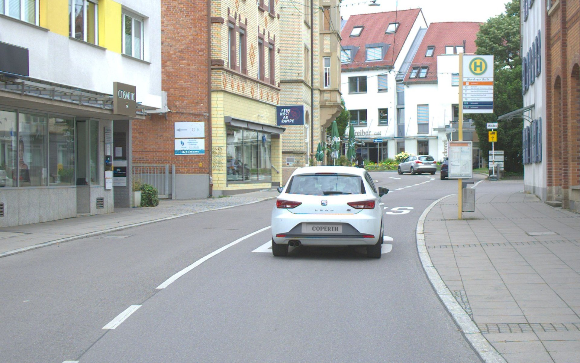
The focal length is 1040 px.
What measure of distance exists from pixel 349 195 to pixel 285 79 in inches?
1328

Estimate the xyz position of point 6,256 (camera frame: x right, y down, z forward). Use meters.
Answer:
(-4.50, 1.24, 16.51)

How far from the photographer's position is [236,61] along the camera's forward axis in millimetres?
40492

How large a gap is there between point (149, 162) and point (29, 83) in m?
19.2

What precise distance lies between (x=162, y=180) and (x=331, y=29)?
77.3ft

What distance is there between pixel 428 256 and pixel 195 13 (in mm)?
25079

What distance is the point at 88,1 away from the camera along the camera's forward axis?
2883 cm

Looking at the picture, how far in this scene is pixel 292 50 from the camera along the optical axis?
2181 inches

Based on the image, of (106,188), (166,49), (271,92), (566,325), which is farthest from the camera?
(271,92)

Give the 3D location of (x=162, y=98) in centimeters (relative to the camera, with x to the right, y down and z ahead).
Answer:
(-389, -246, 3219)

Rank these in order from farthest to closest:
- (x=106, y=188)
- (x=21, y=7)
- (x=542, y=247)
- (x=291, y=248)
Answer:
(x=106, y=188)
(x=21, y=7)
(x=542, y=247)
(x=291, y=248)

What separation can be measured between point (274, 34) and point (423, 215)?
69.1ft

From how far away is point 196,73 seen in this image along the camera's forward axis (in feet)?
131

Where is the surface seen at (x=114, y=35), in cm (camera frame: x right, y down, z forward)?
(-474, -385, 2820)

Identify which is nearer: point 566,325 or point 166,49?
point 566,325

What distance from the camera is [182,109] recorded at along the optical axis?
131 ft

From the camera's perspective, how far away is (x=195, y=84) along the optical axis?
39.9 m

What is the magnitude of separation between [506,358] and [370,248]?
23.4ft

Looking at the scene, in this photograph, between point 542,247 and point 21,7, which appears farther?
point 21,7

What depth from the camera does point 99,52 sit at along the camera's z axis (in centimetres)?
2715

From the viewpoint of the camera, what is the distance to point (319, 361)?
821 cm

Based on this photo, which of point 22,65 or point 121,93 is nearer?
point 22,65

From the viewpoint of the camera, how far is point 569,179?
99.7 feet
